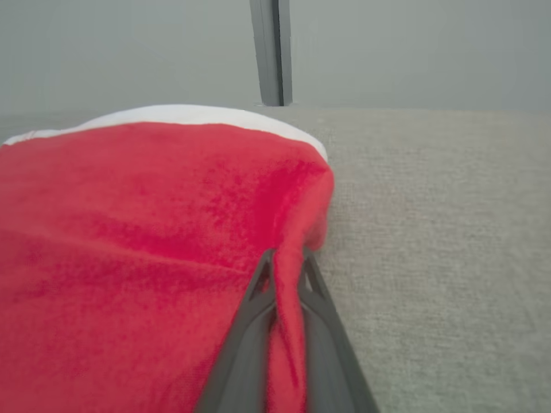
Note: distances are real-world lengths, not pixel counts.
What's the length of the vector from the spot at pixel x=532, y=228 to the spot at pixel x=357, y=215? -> From the spot at pixel x=532, y=228 to the spot at pixel x=357, y=215 it is 7.8 cm.
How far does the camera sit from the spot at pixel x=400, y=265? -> The spot at pixel x=400, y=265 appears at a camera distance of 11.1 cm.
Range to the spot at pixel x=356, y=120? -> The range from the camera to the spot at pixel x=356, y=120 is 22.9 cm.
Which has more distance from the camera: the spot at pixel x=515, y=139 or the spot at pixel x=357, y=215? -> Of the spot at pixel x=357, y=215 and the spot at pixel x=515, y=139, the more distant from the viewpoint is the spot at pixel x=515, y=139.
